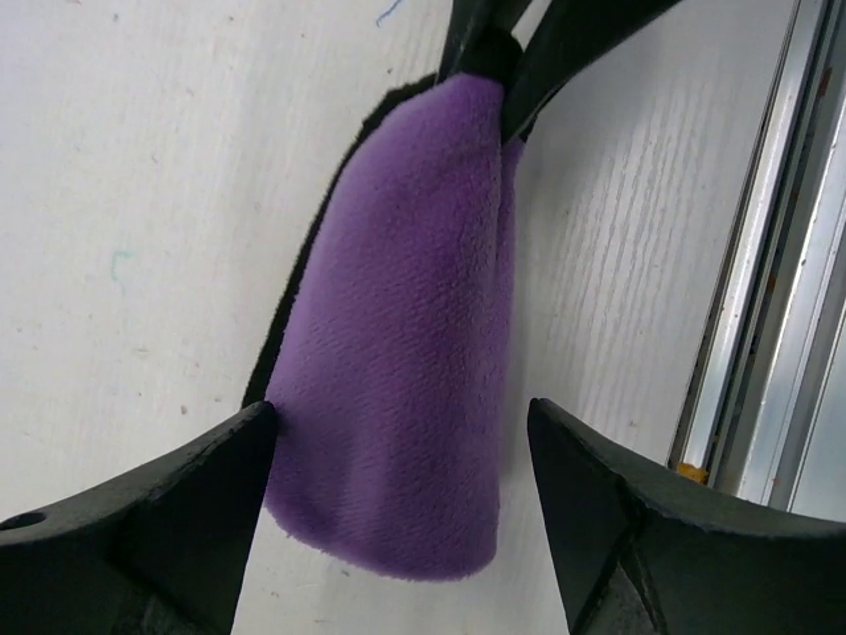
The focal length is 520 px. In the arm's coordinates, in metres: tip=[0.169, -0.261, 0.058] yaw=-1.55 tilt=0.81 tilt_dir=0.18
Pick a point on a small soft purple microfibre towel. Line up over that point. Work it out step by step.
Small soft purple microfibre towel: at (386, 389)
Going straight down, the gripper lands at: (403, 406)
Error right in the picture ≈ -0.001 m
Error up in the picture ≈ 0.008 m
Picture right, in the arm's axes = (cos(yaw), sin(yaw)) = (cos(-1.55), sin(-1.55)) = (0.021, -1.000)
Picture up, in the arm's axes = (-sin(yaw), cos(yaw)) = (1.000, 0.021)
Move = error right × picture right + error up × picture up = -0.001 × (0.021, -1.000) + 0.008 × (1.000, 0.021) = (0.008, 0.001) m
Target = tip + move = (0.169, -0.261) + (0.008, 0.001) = (0.177, -0.260) m
Distance to move = √(0.008² + 0.001²) = 0.008 m
Lined up already (within 0.02 m)? 0.008 < 0.02, so yes
